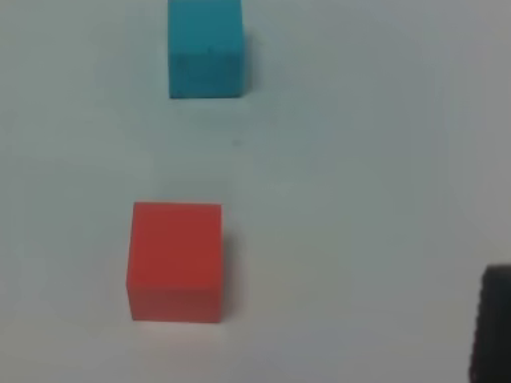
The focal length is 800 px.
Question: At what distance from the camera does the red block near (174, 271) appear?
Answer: 322 millimetres

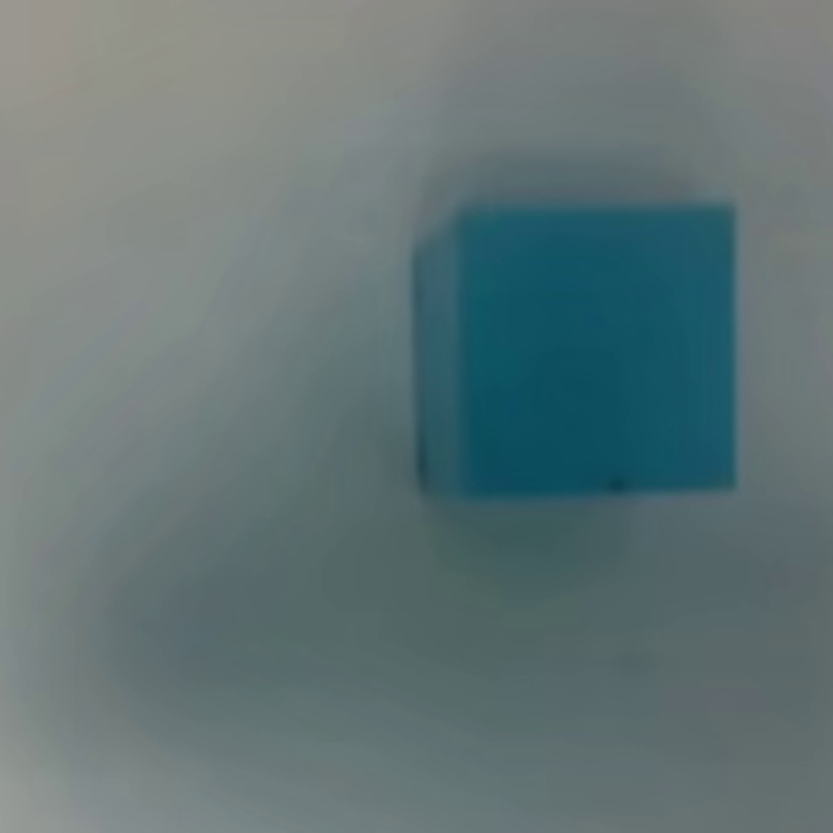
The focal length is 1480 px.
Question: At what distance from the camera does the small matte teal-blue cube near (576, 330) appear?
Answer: 196 millimetres

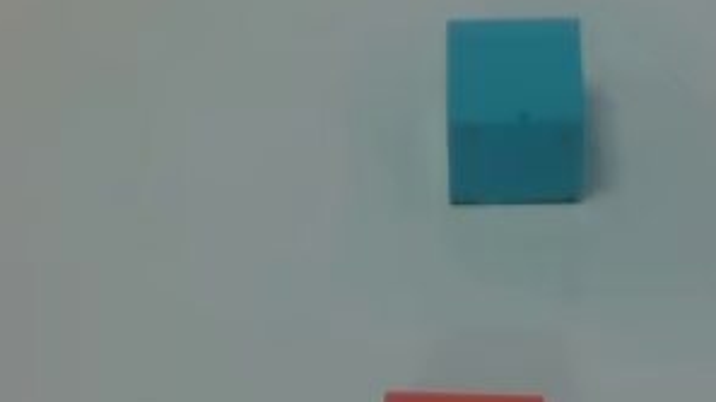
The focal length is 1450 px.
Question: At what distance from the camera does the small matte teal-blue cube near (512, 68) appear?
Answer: 403 millimetres

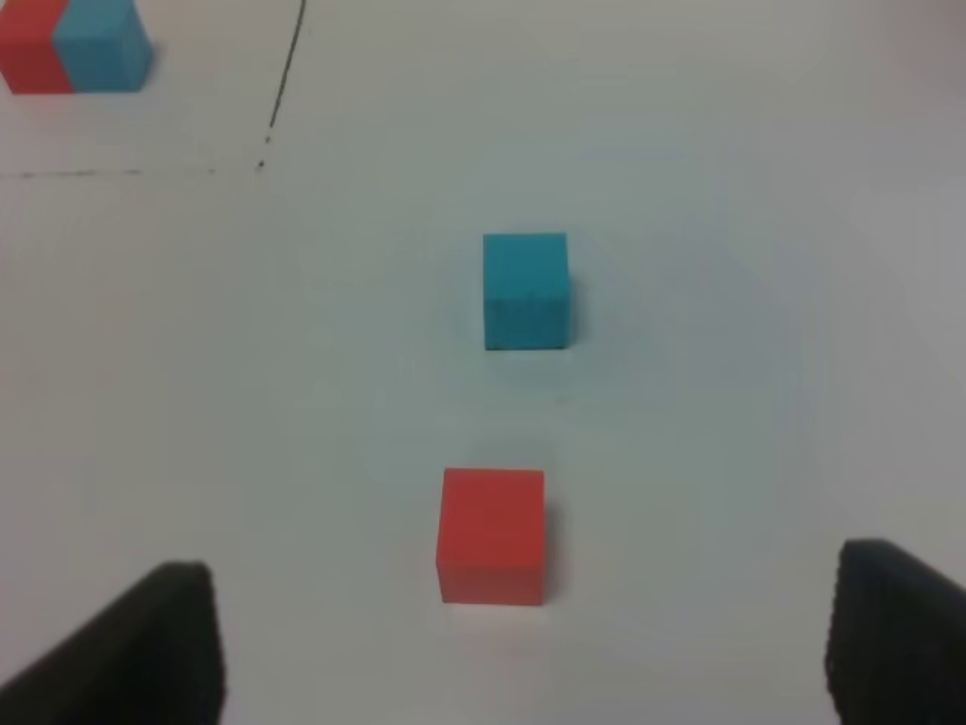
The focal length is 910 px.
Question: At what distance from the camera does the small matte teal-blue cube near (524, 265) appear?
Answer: 403 millimetres

